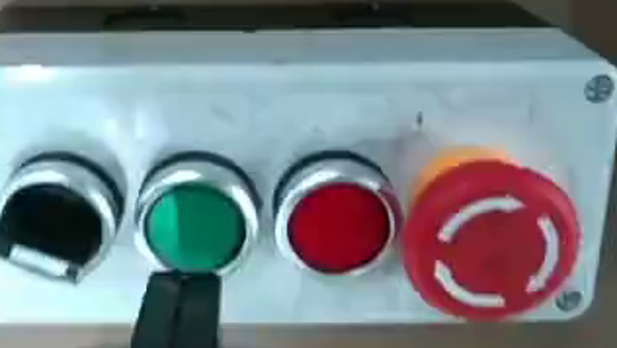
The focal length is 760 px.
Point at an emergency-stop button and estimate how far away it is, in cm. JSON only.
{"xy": [491, 237], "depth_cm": 16.4}
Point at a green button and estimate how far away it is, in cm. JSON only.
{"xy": [196, 231], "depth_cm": 17.6}
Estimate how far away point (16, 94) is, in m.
0.180
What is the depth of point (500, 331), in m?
0.276
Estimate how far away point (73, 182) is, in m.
0.176
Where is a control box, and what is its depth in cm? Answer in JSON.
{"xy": [366, 163], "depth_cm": 17.8}
